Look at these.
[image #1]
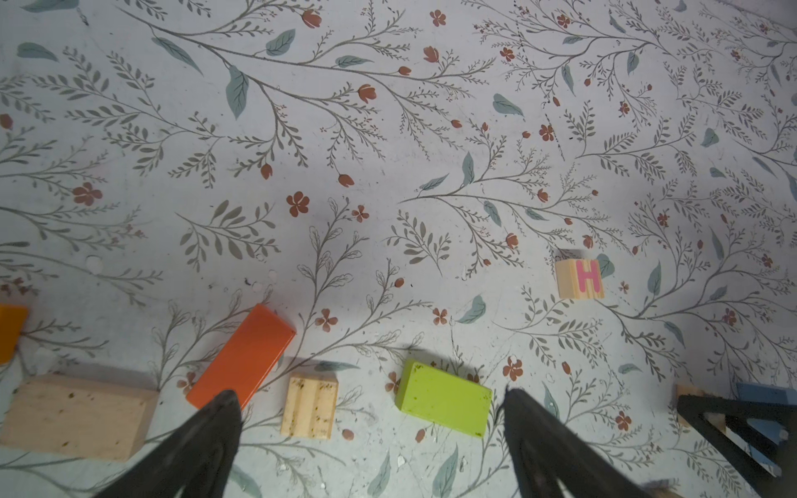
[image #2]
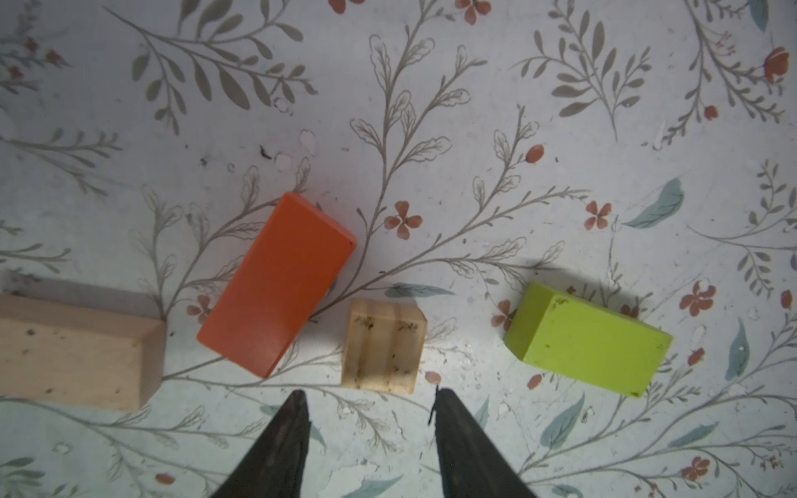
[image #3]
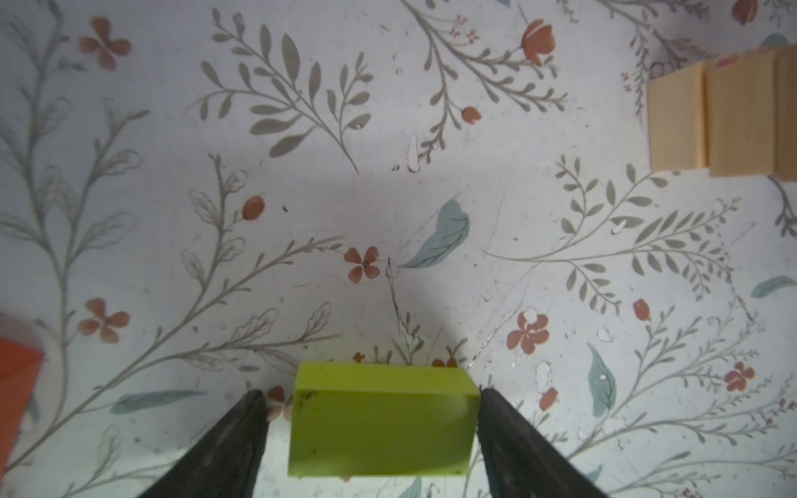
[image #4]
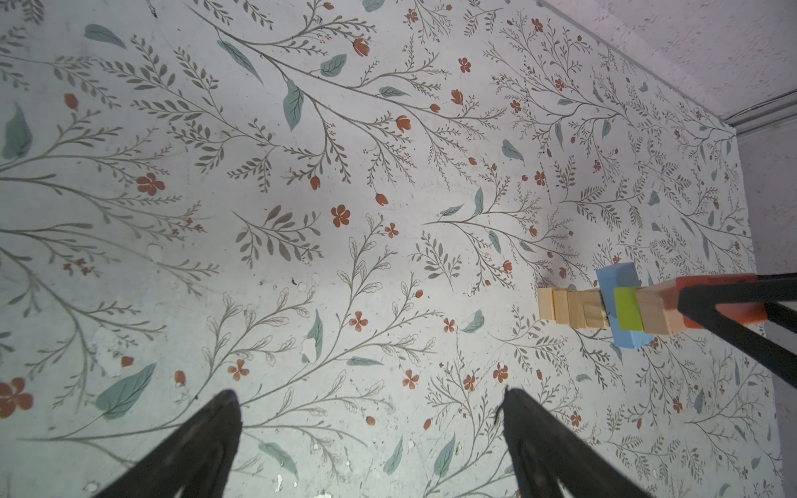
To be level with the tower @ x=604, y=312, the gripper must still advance 122 millimeters.
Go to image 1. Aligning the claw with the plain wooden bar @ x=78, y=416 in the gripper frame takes 152 millimeters to the left and 50 millimeters down.
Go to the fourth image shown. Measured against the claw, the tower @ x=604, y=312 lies right.
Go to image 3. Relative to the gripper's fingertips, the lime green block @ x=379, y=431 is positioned 2 millimeters to the right, 1 millimeter down and 7 millimeters back.
